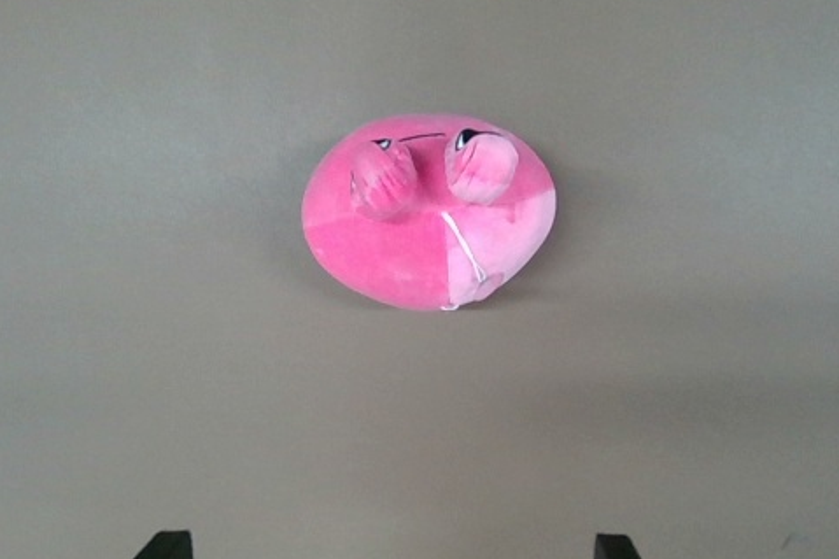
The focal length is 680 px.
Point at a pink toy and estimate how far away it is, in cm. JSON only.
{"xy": [428, 209], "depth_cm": 44.9}
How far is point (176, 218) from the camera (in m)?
0.599
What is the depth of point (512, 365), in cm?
61.2
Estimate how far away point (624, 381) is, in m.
0.612
